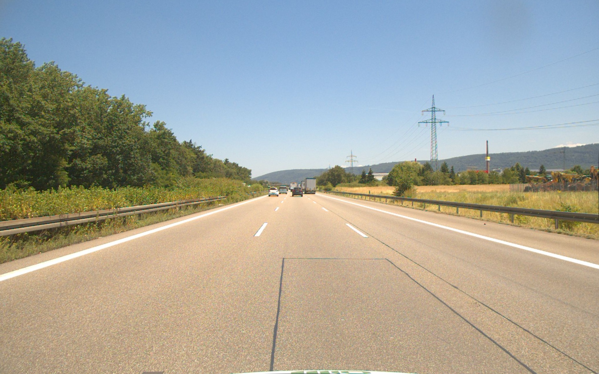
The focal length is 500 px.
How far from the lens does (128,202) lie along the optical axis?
19506 millimetres

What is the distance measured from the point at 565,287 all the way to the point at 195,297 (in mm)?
5728

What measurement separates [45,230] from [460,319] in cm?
1118

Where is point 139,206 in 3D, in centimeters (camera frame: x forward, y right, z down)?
(2362, -773, 101)

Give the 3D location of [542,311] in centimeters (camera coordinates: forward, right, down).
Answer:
(637, 302, 154)

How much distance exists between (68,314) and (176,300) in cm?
134

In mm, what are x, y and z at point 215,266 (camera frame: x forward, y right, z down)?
(9760, -1716, 1530)

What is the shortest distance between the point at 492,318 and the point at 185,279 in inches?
190

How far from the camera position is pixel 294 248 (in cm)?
1270

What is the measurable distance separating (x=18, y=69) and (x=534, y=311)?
270 ft

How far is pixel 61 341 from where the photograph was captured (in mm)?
4995

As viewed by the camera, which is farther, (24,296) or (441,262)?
(441,262)

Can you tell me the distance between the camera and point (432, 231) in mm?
18208

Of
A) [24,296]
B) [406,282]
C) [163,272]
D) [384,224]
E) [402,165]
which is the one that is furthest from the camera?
[402,165]

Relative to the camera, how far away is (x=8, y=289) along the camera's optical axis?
289 inches

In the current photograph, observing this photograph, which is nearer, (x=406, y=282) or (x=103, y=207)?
(x=406, y=282)

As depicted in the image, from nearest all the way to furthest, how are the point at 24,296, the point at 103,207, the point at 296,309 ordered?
the point at 296,309 < the point at 24,296 < the point at 103,207

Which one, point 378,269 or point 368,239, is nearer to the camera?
point 378,269

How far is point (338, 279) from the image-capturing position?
845 centimetres

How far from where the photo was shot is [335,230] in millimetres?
18373

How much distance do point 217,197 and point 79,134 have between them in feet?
92.1

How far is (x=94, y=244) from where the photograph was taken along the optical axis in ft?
42.8

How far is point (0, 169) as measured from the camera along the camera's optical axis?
181 ft
